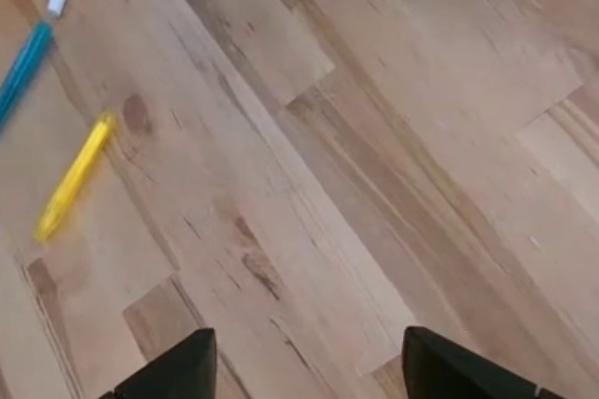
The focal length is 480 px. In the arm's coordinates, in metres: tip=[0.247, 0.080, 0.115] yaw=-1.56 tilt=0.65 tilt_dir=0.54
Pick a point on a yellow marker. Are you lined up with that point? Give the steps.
Yellow marker: at (64, 195)
Spot straight below the gripper: (390, 352)
Error right in the image ≈ -0.188 m
Error up in the image ≈ 0.094 m
Image right, in the arm's axes = (cos(yaw), sin(yaw)) = (cos(-1.56), sin(-1.56)) = (0.011, -1.000)
Image up, in the arm's axes = (-sin(yaw), cos(yaw)) = (1.000, 0.011)
Move = error right * image right + error up * image up = -0.188 * (0.011, -1.000) + 0.094 * (1.000, 0.011) = (0.092, 0.189) m
Goal = tip + move = (0.247, 0.080) + (0.092, 0.189) = (0.339, 0.269) m
Distance to move = sqrt(0.092^2 + 0.189^2) = 0.210 m
Lined up (within 0.02 m)? 0.210 >= 0.02, so no
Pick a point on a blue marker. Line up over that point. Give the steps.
Blue marker: at (28, 58)
Spot straight below the gripper: (390, 352)
Error right in the image ≈ -0.228 m
Error up in the image ≈ 0.195 m
Image right, in the arm's axes = (cos(yaw), sin(yaw)) = (cos(-1.56), sin(-1.56)) = (0.011, -1.000)
Image up, in the arm's axes = (-sin(yaw), cos(yaw)) = (1.000, 0.011)
Move = error right * image right + error up * image up = -0.228 * (0.011, -1.000) + 0.195 * (1.000, 0.011) = (0.192, 0.230) m
Goal = tip + move = (0.247, 0.080) + (0.192, 0.230) = (0.439, 0.310) m
Distance to move = sqrt(0.192^2 + 0.230^2) = 0.300 m
Lined up already (within 0.02 m)? 0.300 >= 0.02, so no
